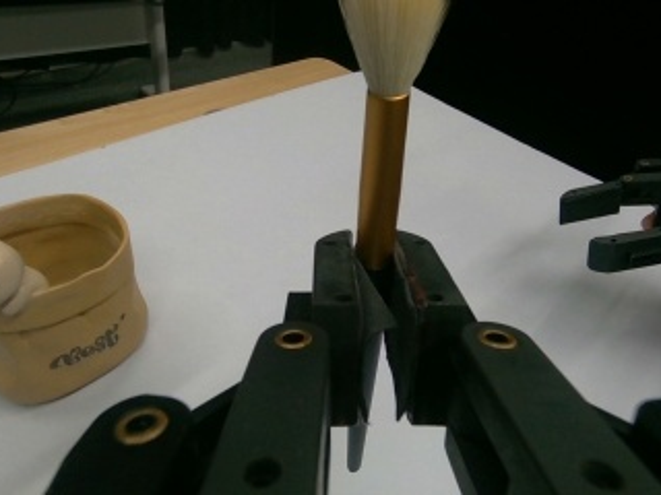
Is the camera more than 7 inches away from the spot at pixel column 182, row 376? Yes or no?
yes

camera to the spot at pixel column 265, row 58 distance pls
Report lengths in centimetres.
227.0 centimetres

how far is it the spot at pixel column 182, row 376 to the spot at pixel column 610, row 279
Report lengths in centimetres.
34.6 centimetres

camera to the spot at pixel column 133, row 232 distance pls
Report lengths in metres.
0.326 metres

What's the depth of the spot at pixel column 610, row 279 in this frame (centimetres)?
37.8 centimetres

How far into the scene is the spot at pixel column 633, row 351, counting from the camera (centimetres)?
32.4 centimetres

